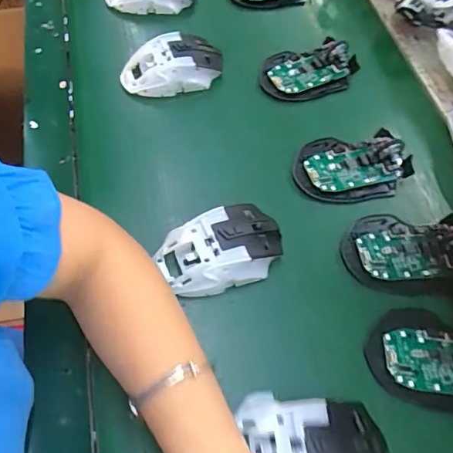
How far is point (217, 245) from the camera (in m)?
0.370
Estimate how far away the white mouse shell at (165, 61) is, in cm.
51.1
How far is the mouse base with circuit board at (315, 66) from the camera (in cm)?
51.2
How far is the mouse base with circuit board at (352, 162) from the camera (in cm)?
44.5
